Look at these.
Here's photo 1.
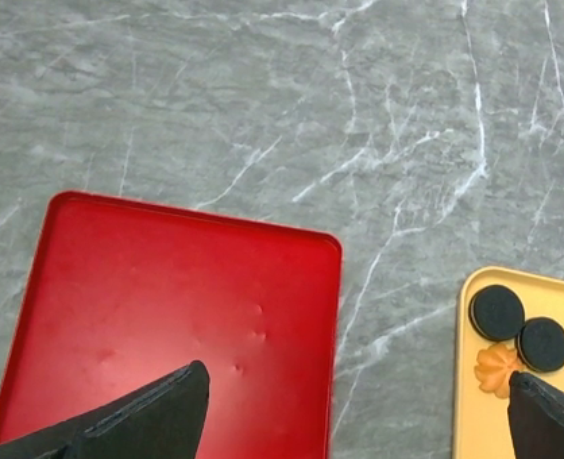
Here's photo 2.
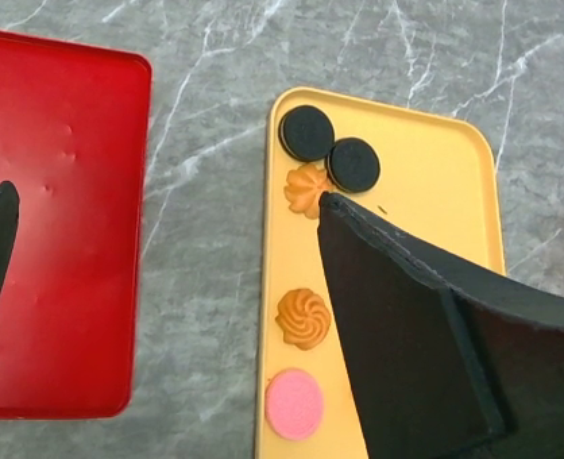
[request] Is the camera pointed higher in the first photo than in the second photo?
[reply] Yes
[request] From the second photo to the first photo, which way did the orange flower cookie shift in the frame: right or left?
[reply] Right
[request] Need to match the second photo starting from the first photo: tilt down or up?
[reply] Down
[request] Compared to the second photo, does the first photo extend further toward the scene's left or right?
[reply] Left
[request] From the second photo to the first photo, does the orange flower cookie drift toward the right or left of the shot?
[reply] Right
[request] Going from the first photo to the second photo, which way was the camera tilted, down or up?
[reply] Down
